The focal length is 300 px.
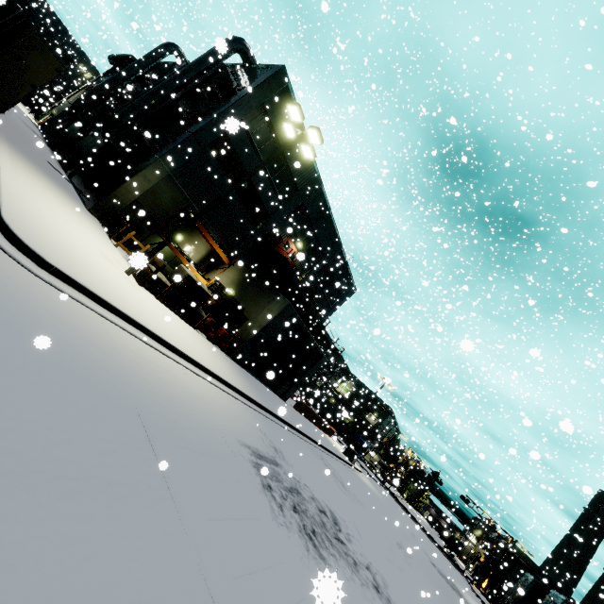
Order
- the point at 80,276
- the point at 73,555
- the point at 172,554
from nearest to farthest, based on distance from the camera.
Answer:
the point at 73,555
the point at 172,554
the point at 80,276

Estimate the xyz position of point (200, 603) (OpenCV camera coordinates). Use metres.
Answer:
(-1.08, 3.22, 3.22)

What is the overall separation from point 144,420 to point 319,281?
28589 mm

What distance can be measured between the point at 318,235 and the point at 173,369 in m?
23.0

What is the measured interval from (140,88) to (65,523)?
39370 millimetres

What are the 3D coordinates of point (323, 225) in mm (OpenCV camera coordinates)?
(2041, -7394, 29031)

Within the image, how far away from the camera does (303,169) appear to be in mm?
24406

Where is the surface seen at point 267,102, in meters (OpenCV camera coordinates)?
(-2.28, -13.21, 19.98)

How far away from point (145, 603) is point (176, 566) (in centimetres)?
63

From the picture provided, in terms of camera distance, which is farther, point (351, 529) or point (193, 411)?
point (351, 529)

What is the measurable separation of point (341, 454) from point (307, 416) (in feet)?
18.4

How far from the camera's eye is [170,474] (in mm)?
4562

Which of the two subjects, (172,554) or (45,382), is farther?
(45,382)

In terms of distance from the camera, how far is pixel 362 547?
10.5 m

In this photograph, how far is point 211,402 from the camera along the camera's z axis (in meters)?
9.13

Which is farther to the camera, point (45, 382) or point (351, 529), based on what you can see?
point (351, 529)

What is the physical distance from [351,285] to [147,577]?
35701 mm

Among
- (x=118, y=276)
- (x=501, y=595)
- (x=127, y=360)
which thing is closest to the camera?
(x=127, y=360)

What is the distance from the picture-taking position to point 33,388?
3639mm

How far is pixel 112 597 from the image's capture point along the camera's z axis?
100 inches

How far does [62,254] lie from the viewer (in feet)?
24.5

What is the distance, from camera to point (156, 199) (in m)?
18.7

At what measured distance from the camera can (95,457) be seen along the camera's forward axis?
3600mm
